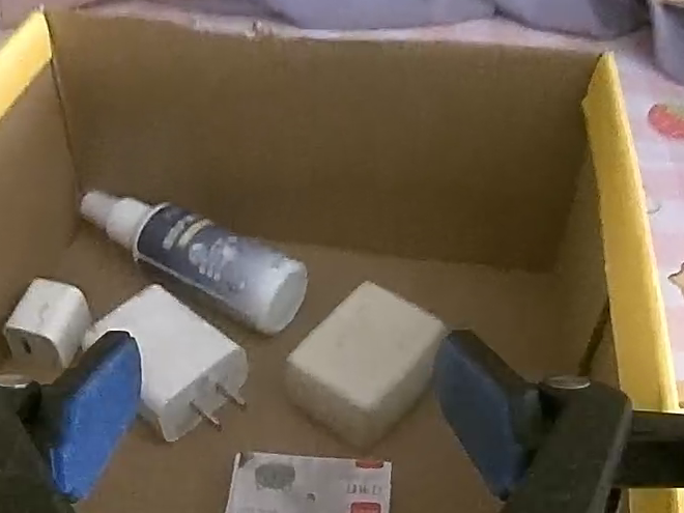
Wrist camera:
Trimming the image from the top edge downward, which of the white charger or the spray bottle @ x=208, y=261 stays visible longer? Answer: the white charger
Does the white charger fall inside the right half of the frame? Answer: no
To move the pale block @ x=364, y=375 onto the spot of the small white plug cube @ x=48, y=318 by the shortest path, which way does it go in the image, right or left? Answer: left
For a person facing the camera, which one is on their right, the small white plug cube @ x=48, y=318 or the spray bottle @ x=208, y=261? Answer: the small white plug cube
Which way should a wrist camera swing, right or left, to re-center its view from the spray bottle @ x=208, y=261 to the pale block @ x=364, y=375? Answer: right
